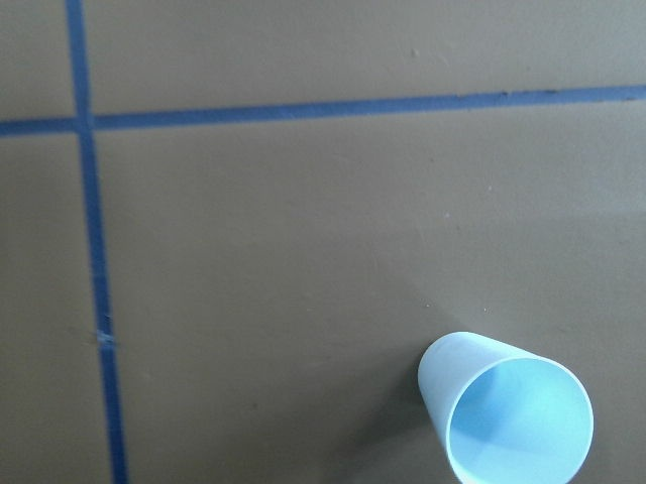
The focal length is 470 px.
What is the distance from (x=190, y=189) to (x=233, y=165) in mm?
30

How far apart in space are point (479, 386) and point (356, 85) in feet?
0.691

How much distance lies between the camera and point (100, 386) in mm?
291

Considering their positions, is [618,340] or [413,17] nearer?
[413,17]

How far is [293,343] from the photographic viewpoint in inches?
11.84

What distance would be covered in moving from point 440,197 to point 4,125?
0.269 metres

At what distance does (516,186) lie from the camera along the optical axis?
30.9cm

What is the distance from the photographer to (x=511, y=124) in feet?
1.005

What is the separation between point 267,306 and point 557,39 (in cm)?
25.6

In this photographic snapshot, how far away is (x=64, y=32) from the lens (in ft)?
0.910

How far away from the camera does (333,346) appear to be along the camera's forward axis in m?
0.303

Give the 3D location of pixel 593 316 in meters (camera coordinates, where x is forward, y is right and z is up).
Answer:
(0.319, 0.183, -0.049)

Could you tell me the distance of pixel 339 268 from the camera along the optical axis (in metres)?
0.301

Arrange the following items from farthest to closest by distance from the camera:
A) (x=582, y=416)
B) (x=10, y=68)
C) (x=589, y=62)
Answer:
(x=589, y=62) → (x=10, y=68) → (x=582, y=416)

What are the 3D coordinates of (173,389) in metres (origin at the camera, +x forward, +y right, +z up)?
(0.296, -0.095, -0.091)

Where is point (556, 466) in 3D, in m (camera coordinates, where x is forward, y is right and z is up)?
(0.244, 0.122, -0.116)

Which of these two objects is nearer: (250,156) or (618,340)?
(250,156)

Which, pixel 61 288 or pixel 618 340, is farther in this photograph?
pixel 618 340

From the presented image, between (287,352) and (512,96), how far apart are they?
0.725 feet

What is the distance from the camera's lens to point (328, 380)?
0.998ft

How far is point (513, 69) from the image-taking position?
304mm

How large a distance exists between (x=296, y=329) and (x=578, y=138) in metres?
0.225

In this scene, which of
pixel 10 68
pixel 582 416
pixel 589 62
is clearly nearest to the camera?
pixel 582 416
